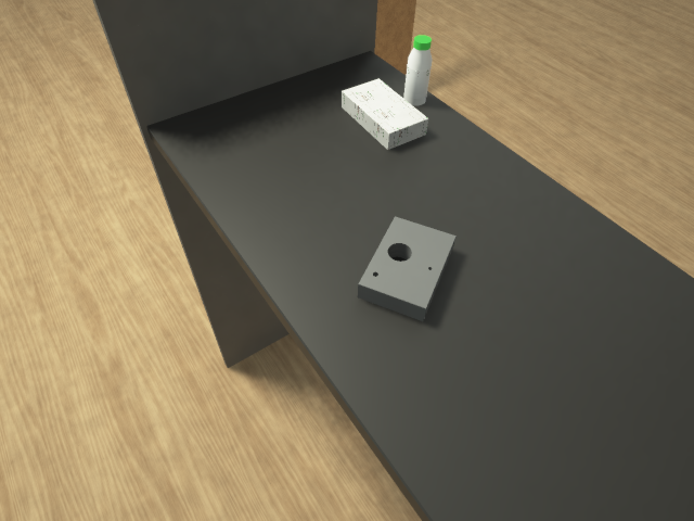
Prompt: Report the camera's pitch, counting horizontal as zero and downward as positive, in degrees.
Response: 50

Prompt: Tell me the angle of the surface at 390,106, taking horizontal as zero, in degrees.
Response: 0

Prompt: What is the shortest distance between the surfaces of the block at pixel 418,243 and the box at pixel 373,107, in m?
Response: 0.19

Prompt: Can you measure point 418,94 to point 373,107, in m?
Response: 0.11

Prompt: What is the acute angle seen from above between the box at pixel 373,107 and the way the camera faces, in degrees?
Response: 33

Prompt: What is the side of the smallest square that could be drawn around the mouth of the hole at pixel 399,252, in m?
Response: 0.03

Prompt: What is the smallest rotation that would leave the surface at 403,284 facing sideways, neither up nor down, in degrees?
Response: 90

